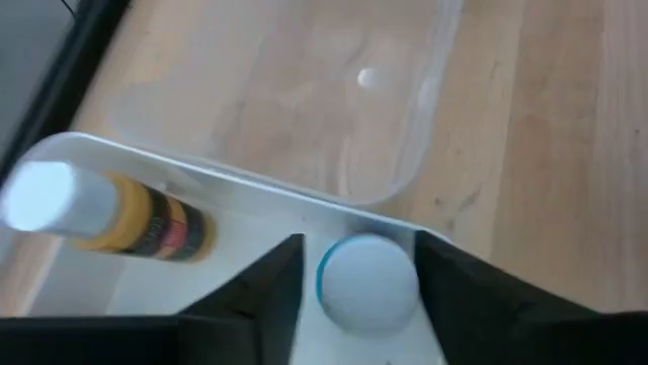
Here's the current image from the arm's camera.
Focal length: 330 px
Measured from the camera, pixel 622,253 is 17 centimetres away.
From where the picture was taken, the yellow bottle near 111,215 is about 13 centimetres away.
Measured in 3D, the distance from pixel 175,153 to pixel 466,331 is 21 centimetres.
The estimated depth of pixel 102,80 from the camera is 25 centimetres.
